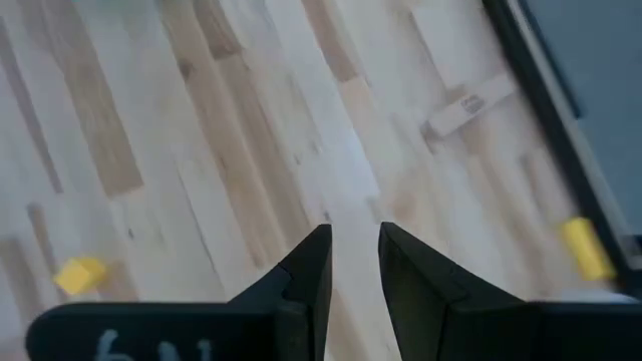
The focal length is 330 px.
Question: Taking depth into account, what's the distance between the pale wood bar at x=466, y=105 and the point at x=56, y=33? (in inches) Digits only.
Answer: 20.9

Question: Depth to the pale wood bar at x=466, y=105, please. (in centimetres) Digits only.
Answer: 42.4

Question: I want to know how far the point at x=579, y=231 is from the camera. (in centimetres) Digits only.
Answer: 40.0

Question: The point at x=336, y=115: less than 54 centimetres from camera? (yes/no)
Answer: Yes.

